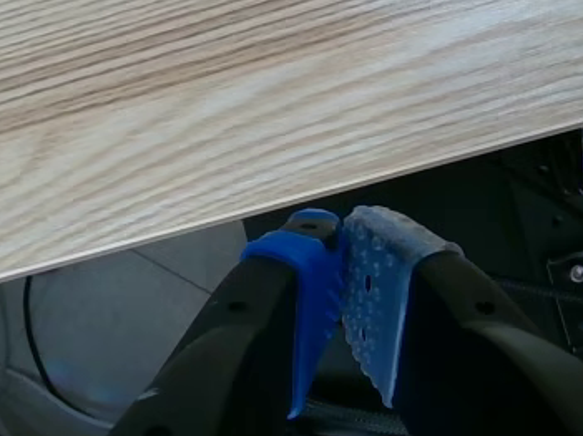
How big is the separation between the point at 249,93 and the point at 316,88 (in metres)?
0.017

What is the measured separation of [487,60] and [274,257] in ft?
0.277

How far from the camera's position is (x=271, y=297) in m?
0.099

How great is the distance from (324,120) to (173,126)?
3.8cm

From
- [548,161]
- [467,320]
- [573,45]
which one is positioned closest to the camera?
[467,320]

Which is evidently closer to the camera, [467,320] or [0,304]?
[467,320]

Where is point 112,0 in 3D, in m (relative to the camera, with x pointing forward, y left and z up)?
(0.167, 0.046, 0.056)

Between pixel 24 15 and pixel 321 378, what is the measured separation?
270 mm

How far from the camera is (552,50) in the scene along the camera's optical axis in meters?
0.160

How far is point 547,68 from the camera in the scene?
0.524 ft

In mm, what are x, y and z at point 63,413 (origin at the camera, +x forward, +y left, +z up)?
(854, 297, -256)

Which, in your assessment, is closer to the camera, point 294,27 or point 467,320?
point 467,320

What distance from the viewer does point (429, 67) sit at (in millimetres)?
161

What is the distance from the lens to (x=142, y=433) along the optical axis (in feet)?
0.227

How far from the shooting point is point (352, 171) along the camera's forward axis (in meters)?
0.162

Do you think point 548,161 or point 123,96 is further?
point 548,161

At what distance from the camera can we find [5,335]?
0.860m

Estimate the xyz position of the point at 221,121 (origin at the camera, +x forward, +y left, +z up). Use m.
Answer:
(0.164, 0.018, 0.024)

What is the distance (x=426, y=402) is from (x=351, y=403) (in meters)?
0.272

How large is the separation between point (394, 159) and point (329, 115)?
0.020 meters

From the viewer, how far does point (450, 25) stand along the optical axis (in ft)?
0.530

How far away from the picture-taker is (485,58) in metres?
0.161

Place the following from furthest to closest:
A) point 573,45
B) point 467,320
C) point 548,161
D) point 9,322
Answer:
point 9,322 → point 548,161 → point 573,45 → point 467,320
